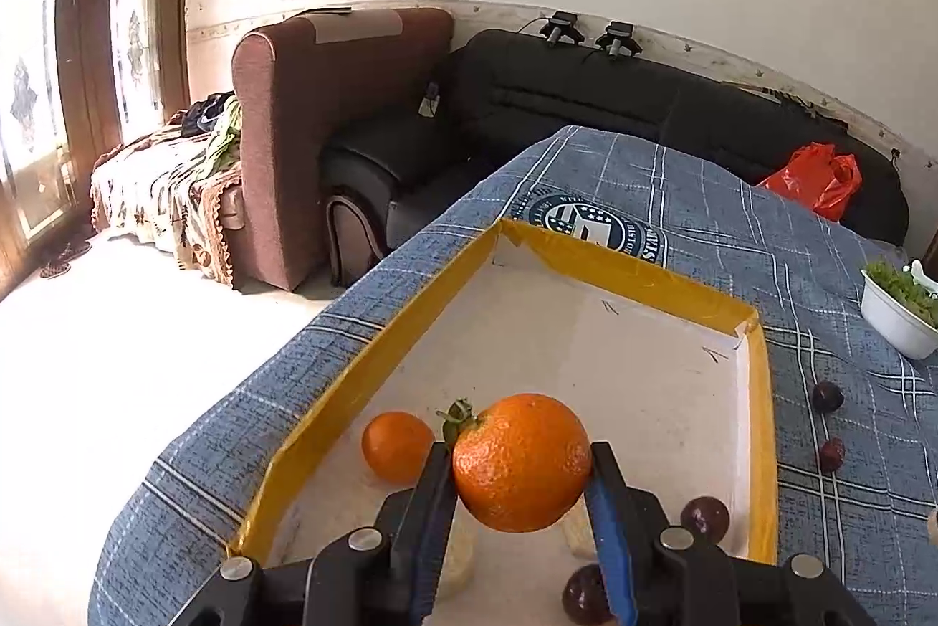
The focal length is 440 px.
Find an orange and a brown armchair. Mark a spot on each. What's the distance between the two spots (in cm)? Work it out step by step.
Orange: pixel (522, 459), depth ≈ 9.6 cm
Brown armchair: pixel (318, 72), depth ≈ 99.8 cm
Difference in the image plane ≈ 98.5 cm
Depth difference = 99.8 - 9.6 = 90.2 cm
Straight-line distance = √(difference in the image plane² + depth difference²) = √(98.5² + 90.2²) = 133.6 cm
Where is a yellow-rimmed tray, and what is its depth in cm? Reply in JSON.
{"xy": [657, 359], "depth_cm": 31.6}
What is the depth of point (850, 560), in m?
0.203
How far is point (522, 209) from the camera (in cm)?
44.3
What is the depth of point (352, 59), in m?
1.093
